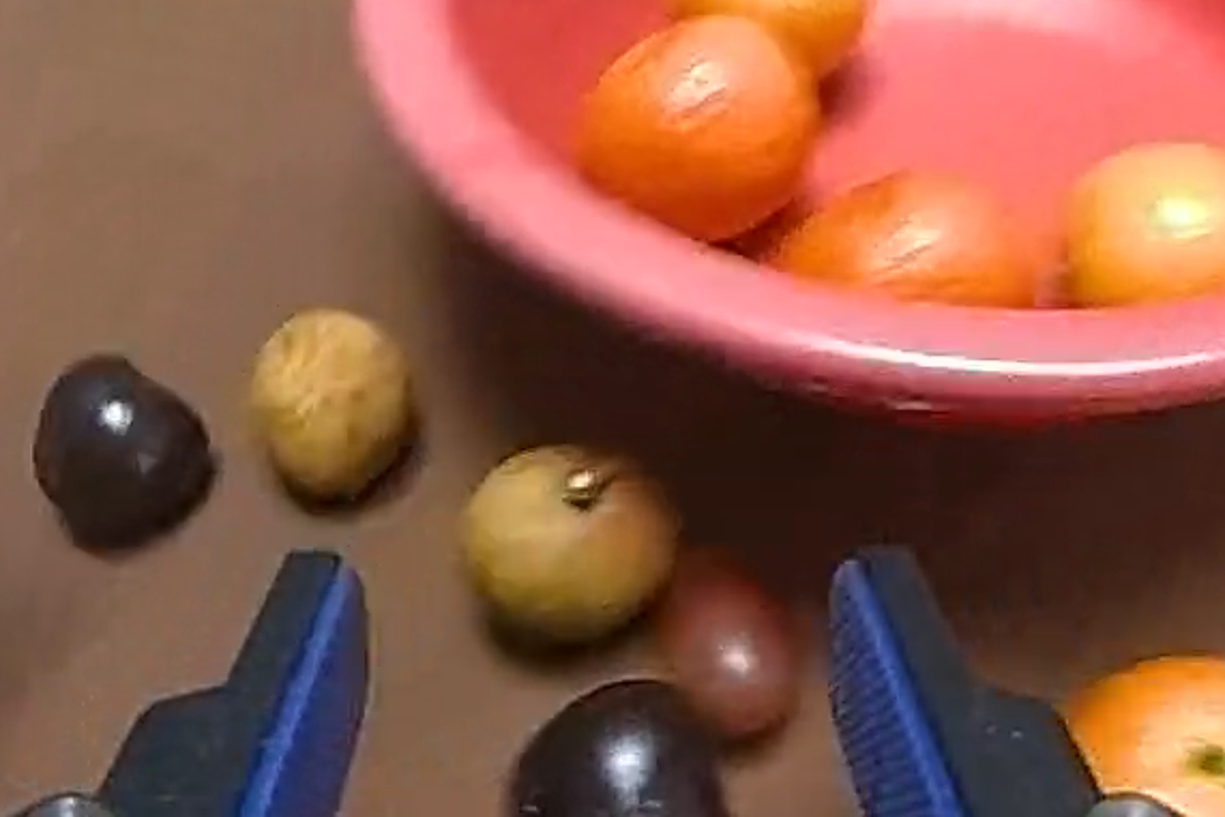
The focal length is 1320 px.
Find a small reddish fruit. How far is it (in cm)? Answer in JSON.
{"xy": [730, 652], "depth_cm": 15.8}
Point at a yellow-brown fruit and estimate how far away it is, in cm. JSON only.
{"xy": [569, 545], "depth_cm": 16.3}
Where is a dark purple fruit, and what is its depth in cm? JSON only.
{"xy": [123, 453], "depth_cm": 19.0}
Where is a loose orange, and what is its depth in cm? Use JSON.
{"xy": [1213, 760], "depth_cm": 12.4}
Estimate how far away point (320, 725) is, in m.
0.10
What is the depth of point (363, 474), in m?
0.20
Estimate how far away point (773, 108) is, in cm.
20.5
